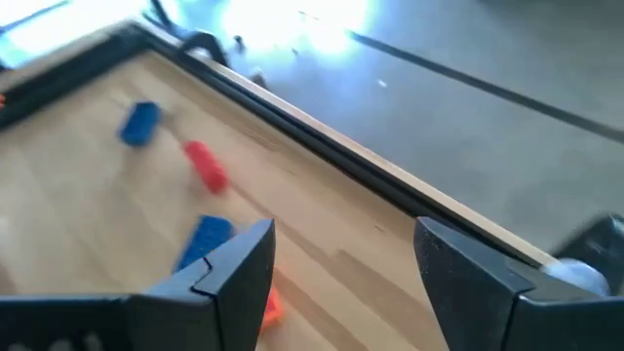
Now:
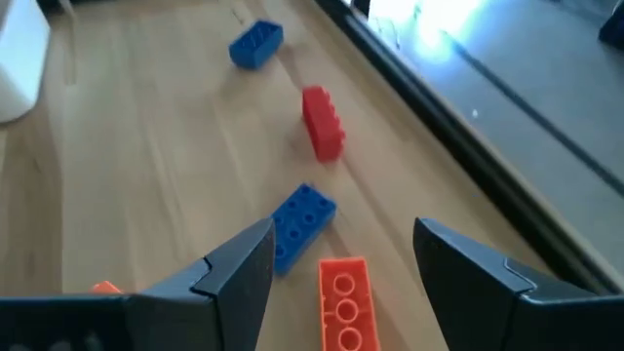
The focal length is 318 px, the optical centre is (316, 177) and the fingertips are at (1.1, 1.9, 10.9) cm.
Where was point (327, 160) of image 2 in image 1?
[218, 191]
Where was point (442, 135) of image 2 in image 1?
[302, 139]
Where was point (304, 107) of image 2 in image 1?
[192, 159]
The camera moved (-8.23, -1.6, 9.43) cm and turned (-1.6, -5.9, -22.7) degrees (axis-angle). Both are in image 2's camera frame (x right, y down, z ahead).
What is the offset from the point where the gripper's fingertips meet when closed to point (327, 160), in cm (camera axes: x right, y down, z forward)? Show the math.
Same point in image 1: (218, 191)
Lens distortion: small
Without the rotation = (218, 191) rotated by (1.6, 5.9, 22.7) degrees = (256, 150)
Shift in x = 256 - 327 = -71 px
Pixels from centre = 256 - 316 = -60 px
Depth = (focal length * move right - pixels from centre * move ahead) / shift = (318 * (-8.23) - (-60) * 9.43) / (-71) = (-2617.14 - (-565.8)) / (-71) = -2051.34 / (-71) = 28.9 cm
Right of the camera = (x - centre x) * depth / focal length = (327 - 316) * 28.9 / 318 = 1.0 cm
Down from the camera = (y - centre y) * depth / focal length = (160 - 177) * 28.9 / 318 = -1.5 cm
From the fingertips = (right, down, depth) - fingertips = (1.0, -1.5, 28.9) - (1.1, 1.9, 10.9) = (-0.1, -3.4, 18.0) cm
Would closing now pinch that exact spot? no
